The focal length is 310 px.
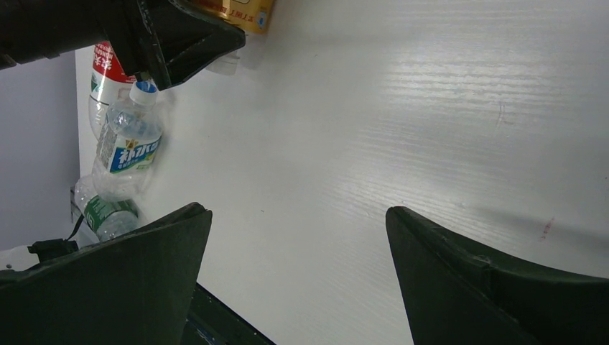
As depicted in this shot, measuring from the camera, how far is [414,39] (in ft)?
0.71

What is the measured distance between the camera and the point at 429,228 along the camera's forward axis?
0.353 feet

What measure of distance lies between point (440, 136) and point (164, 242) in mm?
185

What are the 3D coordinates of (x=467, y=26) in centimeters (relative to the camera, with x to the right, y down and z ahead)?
(10.5, -9.1, 19.4)

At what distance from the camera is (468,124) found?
20.0 centimetres

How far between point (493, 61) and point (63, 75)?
0.78 m

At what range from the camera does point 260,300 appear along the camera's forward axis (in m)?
0.35

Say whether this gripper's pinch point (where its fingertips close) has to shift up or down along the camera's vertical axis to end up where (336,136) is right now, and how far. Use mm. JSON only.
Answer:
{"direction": "up", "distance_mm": 48}

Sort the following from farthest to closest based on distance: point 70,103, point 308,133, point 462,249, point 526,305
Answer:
point 70,103 > point 308,133 > point 462,249 > point 526,305

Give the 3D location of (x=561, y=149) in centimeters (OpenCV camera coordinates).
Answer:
(14.6, -1.2, 17.2)

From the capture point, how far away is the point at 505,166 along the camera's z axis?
0.19 metres

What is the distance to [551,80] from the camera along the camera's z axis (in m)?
0.17

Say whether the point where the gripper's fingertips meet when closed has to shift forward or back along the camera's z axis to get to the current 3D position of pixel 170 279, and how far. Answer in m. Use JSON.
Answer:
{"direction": "back", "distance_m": 0.043}

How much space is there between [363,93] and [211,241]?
10.62 inches

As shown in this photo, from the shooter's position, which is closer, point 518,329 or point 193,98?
point 518,329

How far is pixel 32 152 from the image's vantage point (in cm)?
65.2

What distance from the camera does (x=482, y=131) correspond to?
0.642 feet

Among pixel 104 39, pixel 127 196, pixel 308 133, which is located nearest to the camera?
pixel 104 39

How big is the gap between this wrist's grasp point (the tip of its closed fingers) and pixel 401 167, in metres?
0.11

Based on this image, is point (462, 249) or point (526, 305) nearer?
point (526, 305)

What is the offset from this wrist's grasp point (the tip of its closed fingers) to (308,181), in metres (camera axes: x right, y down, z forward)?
(0.008, -0.009, 0.138)

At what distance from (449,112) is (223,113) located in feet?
0.79

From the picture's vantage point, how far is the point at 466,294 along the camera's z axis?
0.258 ft

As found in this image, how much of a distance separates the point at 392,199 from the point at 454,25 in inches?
4.96

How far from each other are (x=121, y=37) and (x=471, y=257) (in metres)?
0.23

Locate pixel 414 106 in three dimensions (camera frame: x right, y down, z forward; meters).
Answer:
(0.080, -0.046, 0.220)

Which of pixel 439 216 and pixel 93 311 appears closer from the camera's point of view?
pixel 93 311
